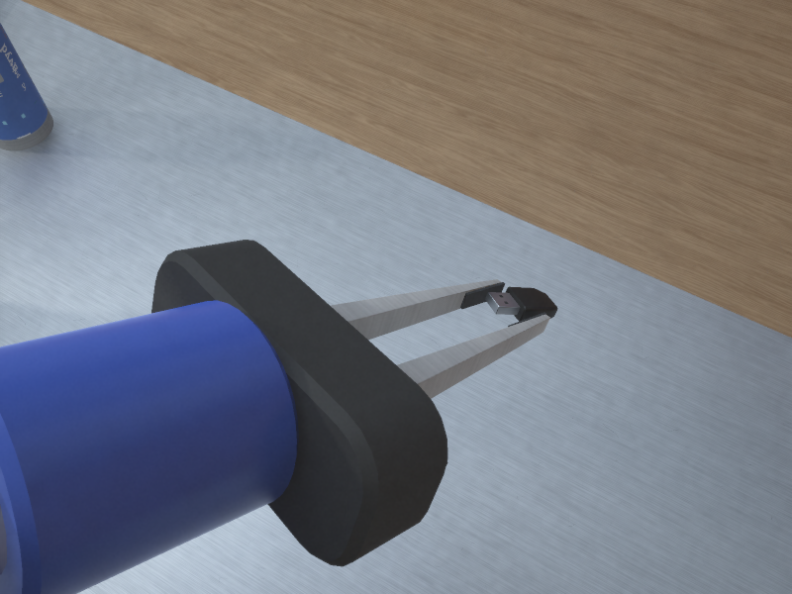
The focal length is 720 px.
80 cm: is the USB stick seen at x=521, y=303 farther than that from the camera? True or false?
=> False.
Tell me if the surface at x=256, y=97 is nearer to the camera than 300 cm. True or false?
=> True.
Between the USB stick seen at x=521, y=303 and the surface at x=102, y=588, how far is it (centimetres)?
=> 36 cm.
Compute the norm of the vector from the surface at x=540, y=253 to the surface at x=4, y=126. In centimetres, please.
=> 51 cm.
does the surface at x=540, y=253 exceed 100 cm in distance from the camera
True or false?
=> False.
Work out how far the surface at x=309, y=568 is from the camera's viewpoint. In centimetres, please.
=> 50 cm.
How far apart, point to point, are the surface at x=28, y=124 and the surface at x=256, y=97 (centimetres)?
=> 96 cm.
Which is the more distant of the surface at x=102, y=588 and the surface at x=4, y=126?
=> The surface at x=4, y=126.
